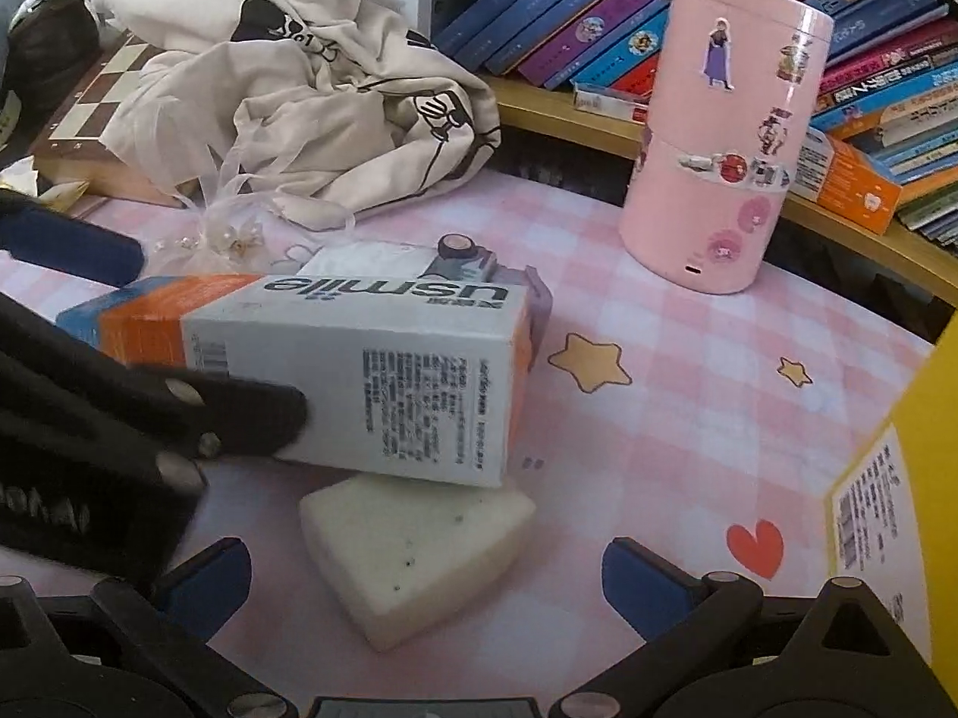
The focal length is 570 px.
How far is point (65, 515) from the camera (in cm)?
6.4
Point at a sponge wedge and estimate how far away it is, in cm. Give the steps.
Position in the image: (419, 547)
Endpoints: (326, 583), (516, 488)
Apparent size = √((516 - 326)² + (583 - 488)²) = 212 px
Real size ≈ 5.6 cm
Depth = focal length · real size / apparent size = 570 · 5.6 / 212 = 15.1 cm
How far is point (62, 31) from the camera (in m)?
0.303
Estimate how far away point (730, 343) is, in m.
0.243
